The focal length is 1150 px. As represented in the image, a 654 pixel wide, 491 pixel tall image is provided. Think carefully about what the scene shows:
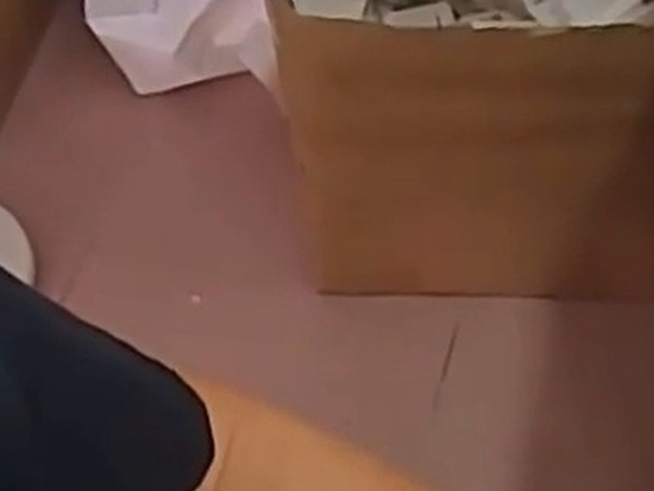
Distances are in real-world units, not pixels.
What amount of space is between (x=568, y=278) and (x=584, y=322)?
86 mm

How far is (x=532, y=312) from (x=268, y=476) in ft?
3.413

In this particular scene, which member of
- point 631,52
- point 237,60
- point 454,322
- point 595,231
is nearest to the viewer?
point 631,52

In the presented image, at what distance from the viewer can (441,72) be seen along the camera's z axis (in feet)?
3.767

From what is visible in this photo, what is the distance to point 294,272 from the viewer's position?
1487 millimetres

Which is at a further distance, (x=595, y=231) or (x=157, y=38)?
(x=157, y=38)

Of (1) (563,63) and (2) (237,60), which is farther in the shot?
(2) (237,60)

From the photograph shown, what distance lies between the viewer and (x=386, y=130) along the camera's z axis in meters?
1.231

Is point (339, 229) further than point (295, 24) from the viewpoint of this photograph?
Yes

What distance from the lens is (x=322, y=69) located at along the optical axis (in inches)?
46.93

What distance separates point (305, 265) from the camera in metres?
1.478

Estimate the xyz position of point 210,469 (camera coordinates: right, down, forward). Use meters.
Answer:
(-0.044, 0.085, 0.442)

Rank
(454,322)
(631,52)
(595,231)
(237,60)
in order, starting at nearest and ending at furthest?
(631,52)
(595,231)
(454,322)
(237,60)

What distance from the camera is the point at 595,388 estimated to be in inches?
55.67

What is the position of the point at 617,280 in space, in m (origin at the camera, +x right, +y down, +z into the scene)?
(0.350, 0.042, 1.363)

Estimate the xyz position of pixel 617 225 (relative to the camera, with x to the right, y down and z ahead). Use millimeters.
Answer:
(330, -23, 1282)

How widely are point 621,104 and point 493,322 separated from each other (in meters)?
0.395

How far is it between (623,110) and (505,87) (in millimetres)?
122

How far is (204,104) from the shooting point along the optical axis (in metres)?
1.619

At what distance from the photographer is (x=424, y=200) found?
1310 mm

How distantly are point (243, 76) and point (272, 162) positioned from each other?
0.141m

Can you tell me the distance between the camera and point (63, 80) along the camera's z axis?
166.1 centimetres

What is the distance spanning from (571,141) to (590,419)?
40.0 centimetres
